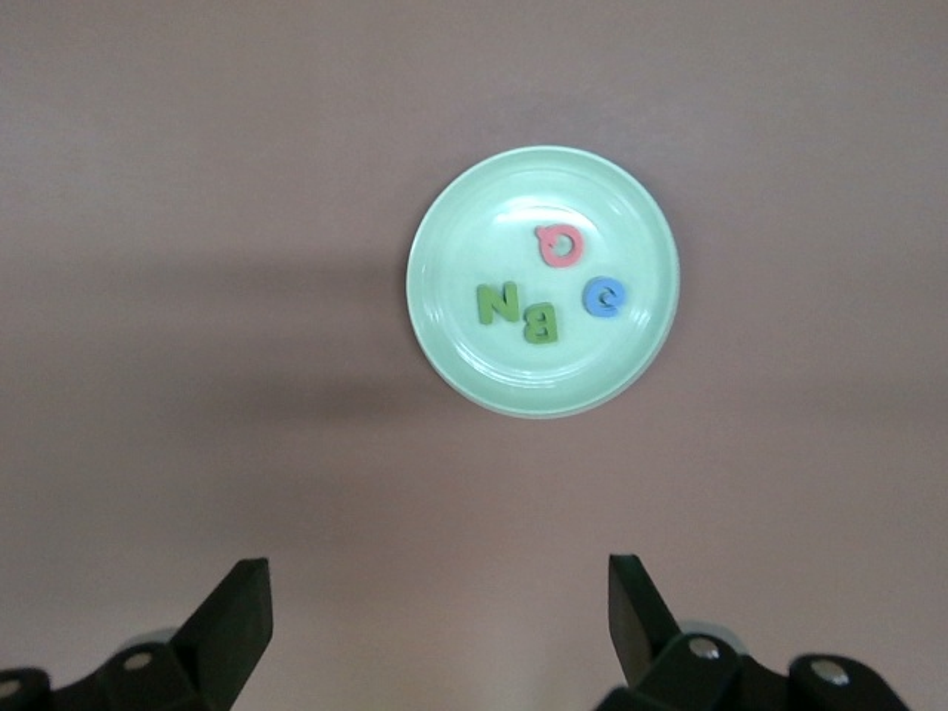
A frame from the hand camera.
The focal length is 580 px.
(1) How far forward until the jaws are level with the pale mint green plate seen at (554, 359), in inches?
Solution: Something like 11 in.
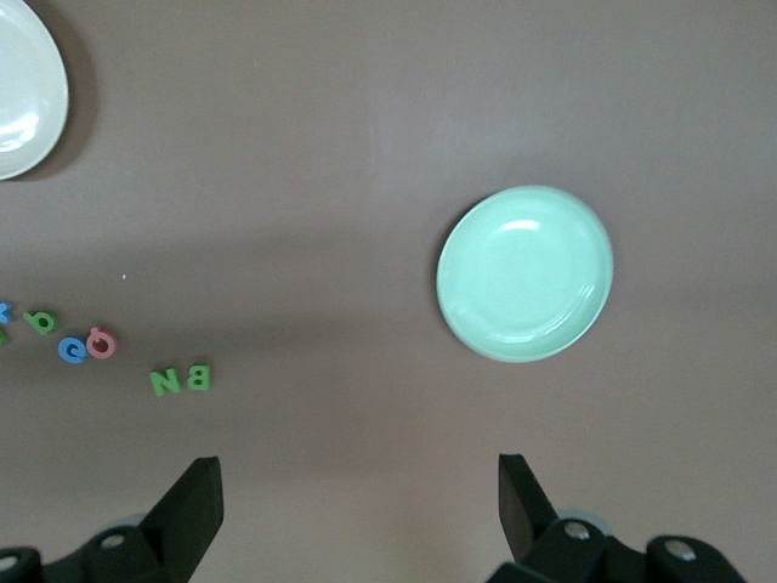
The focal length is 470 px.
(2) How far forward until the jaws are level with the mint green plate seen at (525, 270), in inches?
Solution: Something like 15 in.
